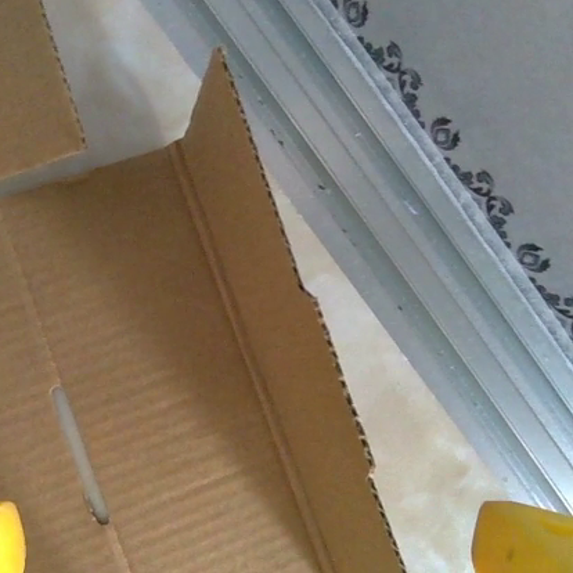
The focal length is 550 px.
Relative to where the gripper currently aims, the brown cardboard box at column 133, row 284 lies 3.2 cm left and 1.6 cm up.
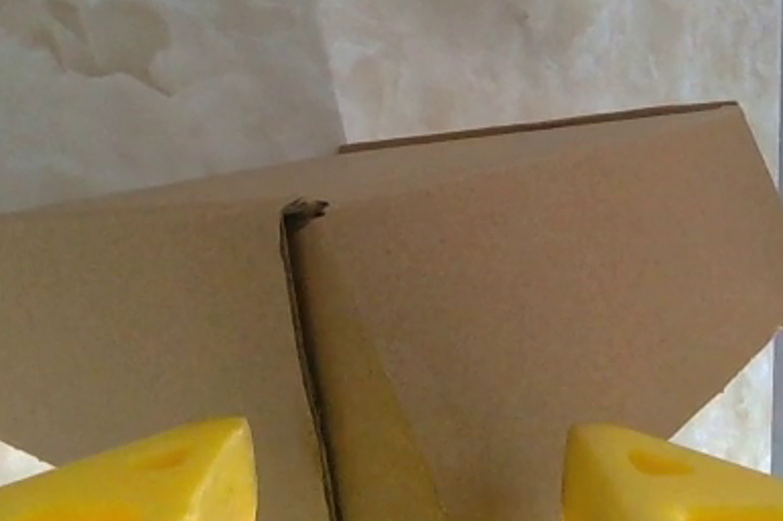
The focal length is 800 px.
Relative to where the gripper currently aims, the brown cardboard box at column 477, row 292 lies 1.0 cm right and 0.4 cm up.
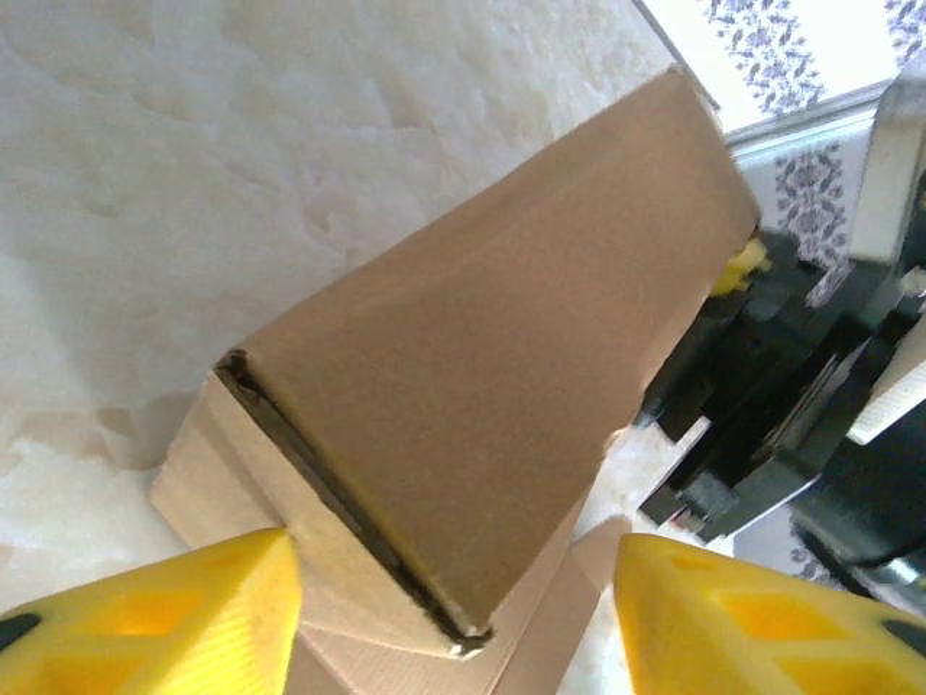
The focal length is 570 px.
Relative to where the gripper currently aims, the cardboard at column 528, row 655 lies 4.2 cm right and 23.1 cm down.
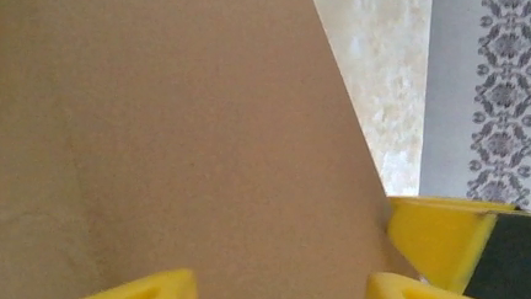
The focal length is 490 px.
Relative to where the gripper currently aims, the brown cardboard box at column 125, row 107 lies 4.0 cm left and 2.0 cm up.
